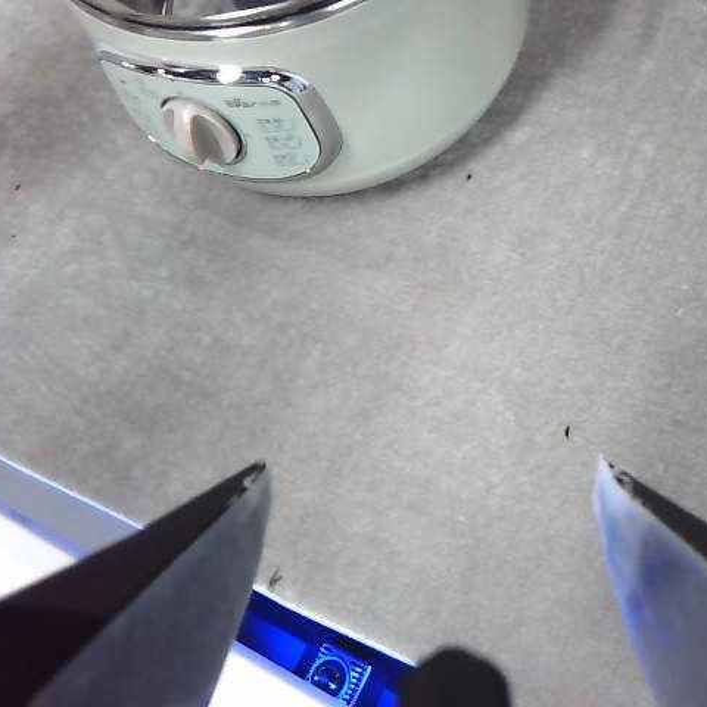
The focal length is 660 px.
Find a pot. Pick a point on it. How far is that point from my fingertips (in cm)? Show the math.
Where the fingertips would meet: at (444, 479), depth: about 13.4 cm
Pot: at (405, 89), depth: about 32.5 cm
Forward = object depth - fingertip depth = 32.5 - 13.4 = 19.1 cm
Right of the fingertips: about -1.9 cm
Down from the fingertips: about -15.4 cm
Distance = sqrt(forward^2 + right^2 + down^2) = sqrt(19.1^2 + (-1.9)^2 + (-15.4)^2) = 24.6 cm
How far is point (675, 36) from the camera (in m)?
0.411
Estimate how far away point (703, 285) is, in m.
0.350
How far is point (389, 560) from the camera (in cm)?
32.2
